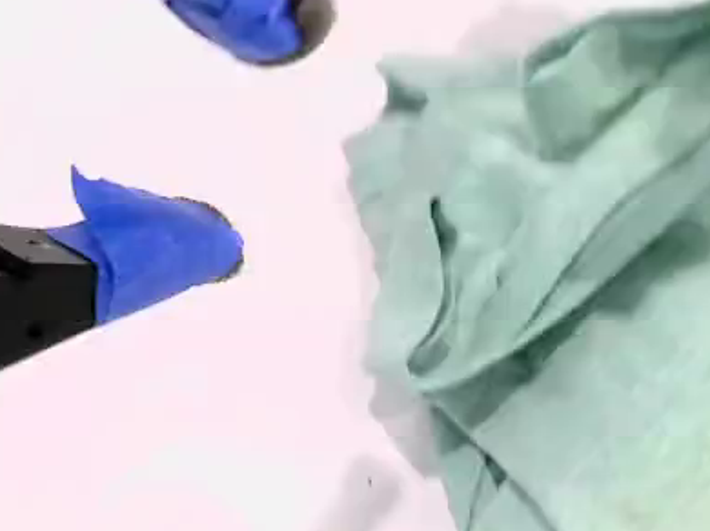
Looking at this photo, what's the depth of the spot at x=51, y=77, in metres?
Roughly 0.369 metres.
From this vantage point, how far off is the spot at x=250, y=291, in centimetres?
26.3 centimetres.
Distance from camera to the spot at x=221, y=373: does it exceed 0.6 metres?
No
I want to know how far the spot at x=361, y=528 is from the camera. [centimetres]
Looks like 21.3 centimetres.
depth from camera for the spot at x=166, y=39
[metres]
The camera is 0.340 metres from the spot at x=166, y=39.
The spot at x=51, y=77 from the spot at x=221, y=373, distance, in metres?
0.208 metres or so.
